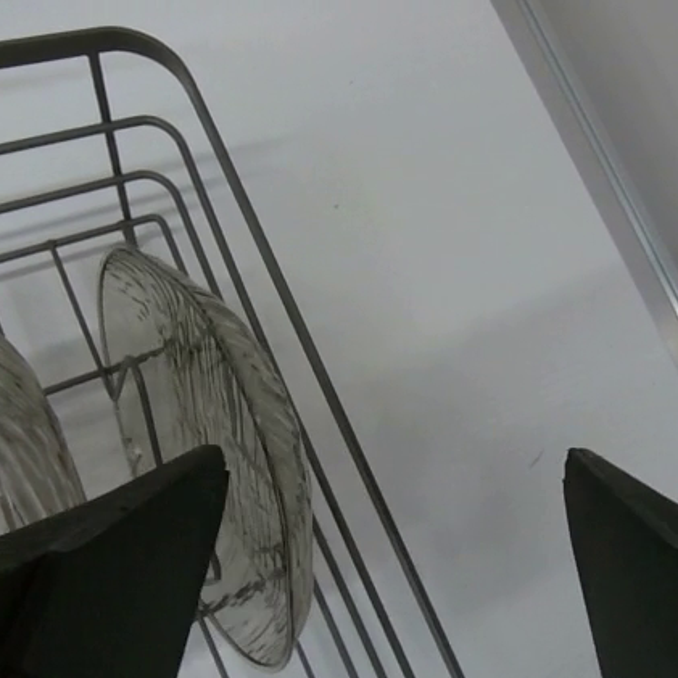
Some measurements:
The dish rack at (68, 47) lies roughly 0.171 m from the fingertips.
